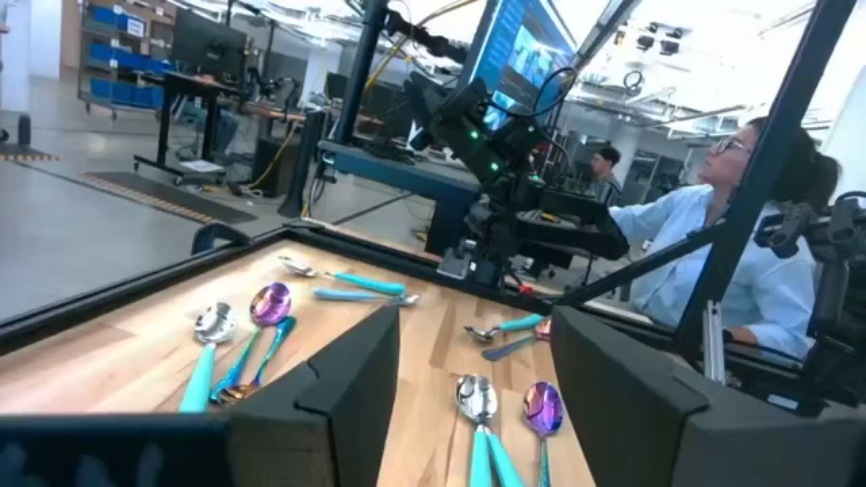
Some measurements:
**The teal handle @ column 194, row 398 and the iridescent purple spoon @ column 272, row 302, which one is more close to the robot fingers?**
The teal handle

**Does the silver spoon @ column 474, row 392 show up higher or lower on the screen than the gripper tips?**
Lower

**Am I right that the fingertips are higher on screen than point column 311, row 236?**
No

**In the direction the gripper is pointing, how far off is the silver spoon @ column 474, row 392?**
271 mm

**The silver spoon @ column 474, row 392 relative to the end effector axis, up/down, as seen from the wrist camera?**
235 mm down

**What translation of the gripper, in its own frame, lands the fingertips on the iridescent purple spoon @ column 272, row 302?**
202 mm left, 178 mm down and 359 mm forward

